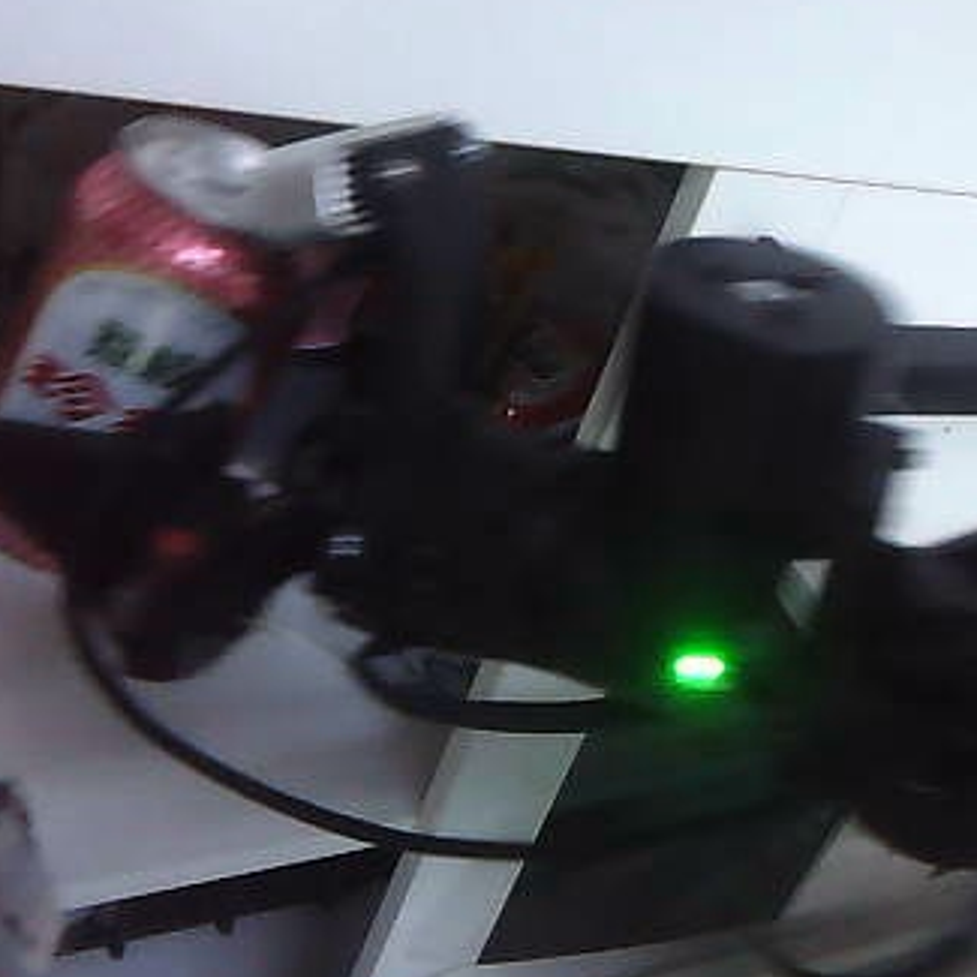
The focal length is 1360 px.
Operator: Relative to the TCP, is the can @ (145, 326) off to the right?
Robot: no
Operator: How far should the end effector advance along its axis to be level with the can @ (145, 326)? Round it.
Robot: around 0.21 m
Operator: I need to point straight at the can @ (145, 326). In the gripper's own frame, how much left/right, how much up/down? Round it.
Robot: left: 0.12 m, then down: 0.08 m
